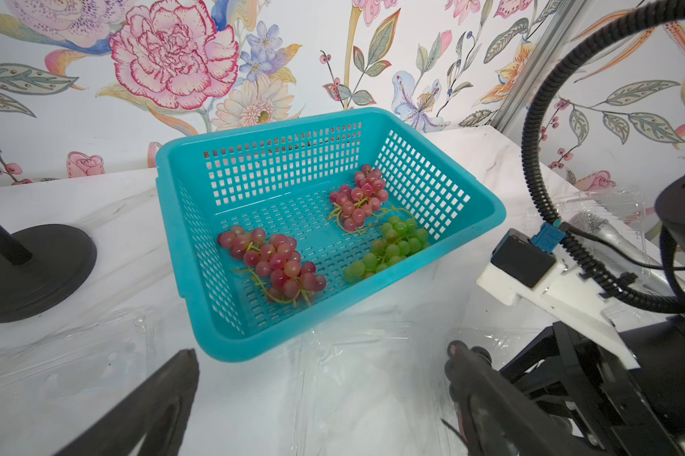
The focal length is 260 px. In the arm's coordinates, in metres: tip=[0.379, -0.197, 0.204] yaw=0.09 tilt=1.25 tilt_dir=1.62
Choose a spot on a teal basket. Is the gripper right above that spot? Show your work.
Teal basket: at (257, 176)
Going straight down, the gripper lands at: (297, 439)
Offset right in the picture ≈ -0.081 m
Offset up in the picture ≈ 0.274 m
Picture right, in the arm's axes = (cos(yaw), sin(yaw)) = (cos(0.09), sin(0.09)) = (0.996, 0.090)
Picture up, in the arm's axes = (-sin(yaw), cos(yaw)) = (-0.090, 0.996)
Move = offset right · picture right + offset up · picture up = -0.081 · (0.996, 0.090) + 0.274 · (-0.090, 0.996) = (-0.105, 0.266) m
Target = tip + move = (0.379, -0.197) + (-0.105, 0.266) = (0.274, 0.069) m
Length of the move = √((-0.105)² + 0.266²) = 0.286 m
Lined up (within 0.02 m)? 0.286 ≥ 0.02, so no
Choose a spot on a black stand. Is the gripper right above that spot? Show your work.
Black stand: at (32, 267)
Going straight down, the gripper lands at: (297, 439)
Offset right in the picture ≈ -0.293 m
Offset up in the picture ≈ 0.129 m
Picture right, in the arm's axes = (cos(yaw), sin(yaw)) = (cos(0.09), sin(0.09)) = (0.996, 0.090)
Picture up, in the arm's axes = (-sin(yaw), cos(yaw)) = (-0.090, 0.996)
Move = offset right · picture right + offset up · picture up = -0.293 · (0.996, 0.090) + 0.129 · (-0.090, 0.996) = (-0.303, 0.102) m
Target = tip + move = (0.379, -0.197) + (-0.303, 0.102) = (0.076, -0.095) m
Length of the move = √((-0.303)² + 0.102²) = 0.320 m
Lined up (within 0.02 m)? 0.320 ≥ 0.02, so no
